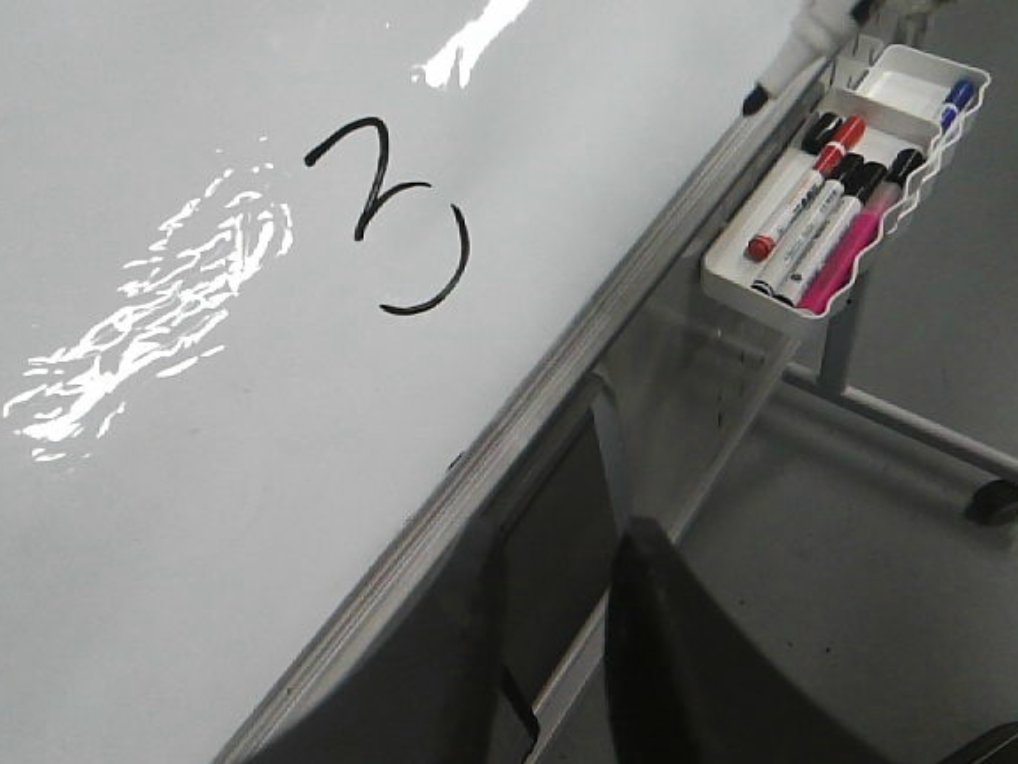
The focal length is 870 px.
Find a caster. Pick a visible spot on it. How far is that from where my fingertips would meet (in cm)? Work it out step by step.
Where the fingertips would meet: pixel (554, 581), depth ≈ 11.6 cm
Caster: pixel (999, 504), depth ≈ 112.2 cm
Forward = object depth − fingertip depth = 112.2 − 11.6 = 100.6 cm
Right of the fingertips ≈ 56.2 cm
Down from the fingertips ≈ 18.5 cm
Straight-line distance = √(forward² + right² + down²) = √(100.6² + 56.2² + 18.5²) = 116.7 cm
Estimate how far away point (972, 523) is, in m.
1.149
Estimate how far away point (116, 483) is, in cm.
26.3
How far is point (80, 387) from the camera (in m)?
0.259
